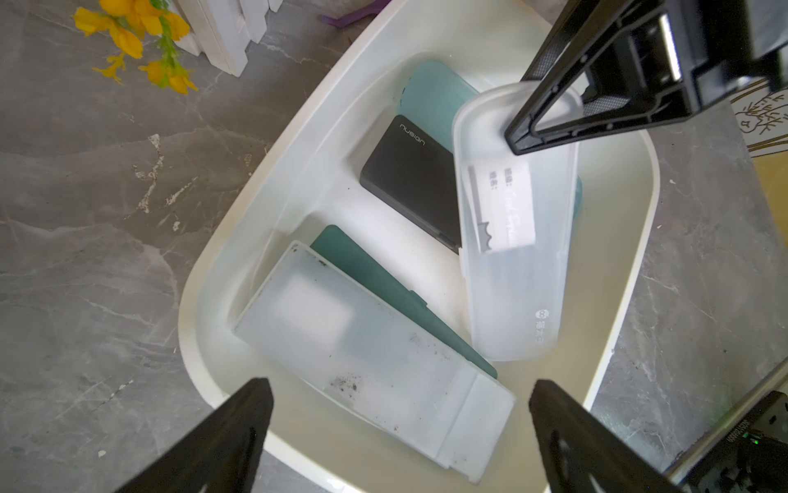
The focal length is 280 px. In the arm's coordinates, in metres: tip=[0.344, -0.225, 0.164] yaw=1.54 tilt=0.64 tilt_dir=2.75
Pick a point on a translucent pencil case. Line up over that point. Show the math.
Translucent pencil case: at (516, 264)
Where the gripper would land: (357, 333)
Gap right in the picture ~ 0.115 m
Gap up in the picture ~ 0.047 m
Picture right, in the arm's axes = (cos(yaw), sin(yaw)) = (cos(1.54), sin(1.54)) = (0.031, 1.000)
Picture up, in the arm's axes = (-sin(yaw), cos(yaw)) = (-1.000, 0.031)
Move = gap right * picture right + gap up * picture up = 0.115 * (0.031, 1.000) + 0.047 * (-1.000, 0.031) = (-0.043, 0.116) m
New position = tip + move = (0.344, -0.225) + (-0.043, 0.116) = (0.301, -0.109) m
Distance to move = sqrt((-0.043)**2 + 0.116**2) = 0.124 m
Already lined up (within 0.02 m)? 0.124 >= 0.02, so no
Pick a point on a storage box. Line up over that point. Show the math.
Storage box: at (645, 188)
Where the gripper would land: (357, 333)
Gap right in the picture ~ 0.260 m
Gap up in the picture ~ 0.113 m
Picture right, in the arm's axes = (cos(yaw), sin(yaw)) = (cos(1.54), sin(1.54)) = (0.031, 1.000)
Picture up, in the arm's axes = (-sin(yaw), cos(yaw)) = (-1.000, 0.031)
Move = gap right * picture right + gap up * picture up = 0.260 * (0.031, 1.000) + 0.113 * (-1.000, 0.031) = (-0.105, 0.264) m
New position = tip + move = (0.344, -0.225) + (-0.105, 0.264) = (0.239, 0.039) m
Distance to move = sqrt((-0.105)**2 + 0.264**2) = 0.284 m
Already lined up (within 0.02 m)? 0.284 >= 0.02, so no
